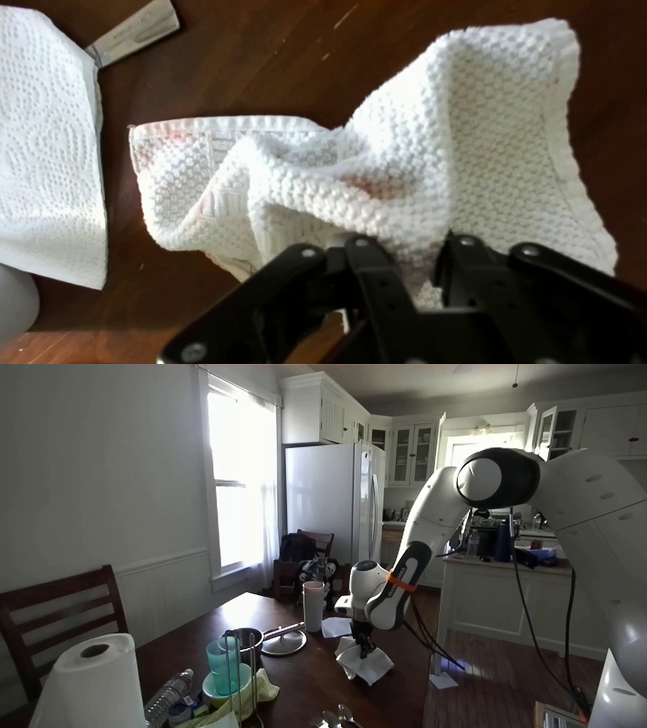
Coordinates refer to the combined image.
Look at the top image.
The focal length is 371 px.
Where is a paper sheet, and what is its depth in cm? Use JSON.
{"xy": [46, 152], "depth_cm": 22.1}
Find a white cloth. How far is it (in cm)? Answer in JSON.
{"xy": [394, 169], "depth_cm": 14.1}
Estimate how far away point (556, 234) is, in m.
0.162
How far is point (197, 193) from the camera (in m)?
0.201
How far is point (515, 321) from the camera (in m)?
0.081
